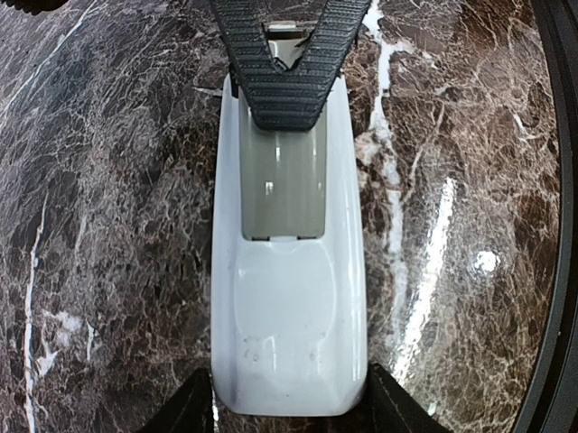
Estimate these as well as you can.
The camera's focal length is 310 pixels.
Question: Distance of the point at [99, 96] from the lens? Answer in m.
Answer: 0.145 meters

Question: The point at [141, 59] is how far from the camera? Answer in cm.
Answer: 14.8 centimeters

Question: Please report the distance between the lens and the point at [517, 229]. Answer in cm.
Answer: 10.2 centimeters

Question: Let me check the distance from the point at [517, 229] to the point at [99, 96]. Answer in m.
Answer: 0.217 meters

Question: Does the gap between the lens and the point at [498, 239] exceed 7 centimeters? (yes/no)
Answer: yes

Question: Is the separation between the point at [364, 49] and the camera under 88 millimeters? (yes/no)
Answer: no

